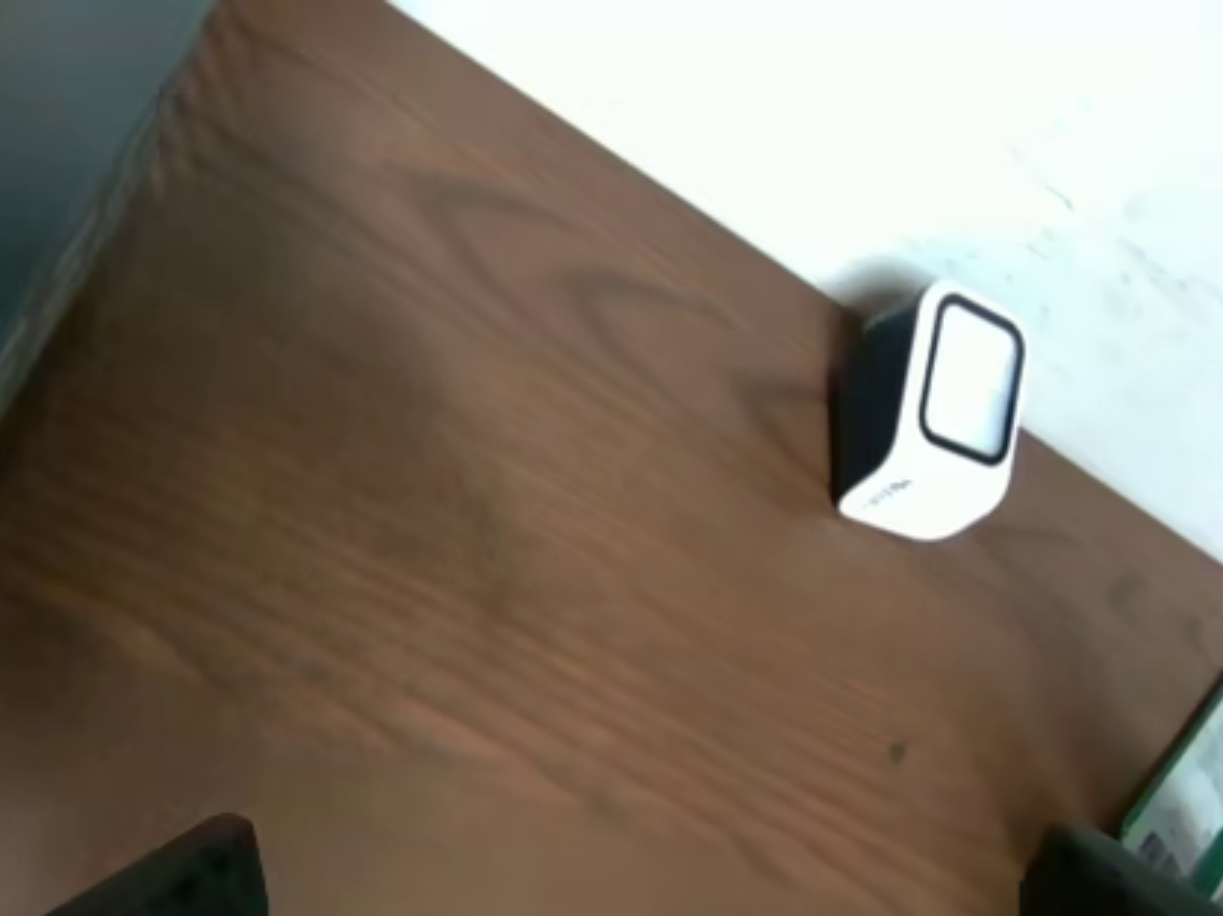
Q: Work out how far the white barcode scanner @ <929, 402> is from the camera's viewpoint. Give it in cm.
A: 50.9
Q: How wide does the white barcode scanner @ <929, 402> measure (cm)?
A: 10.3
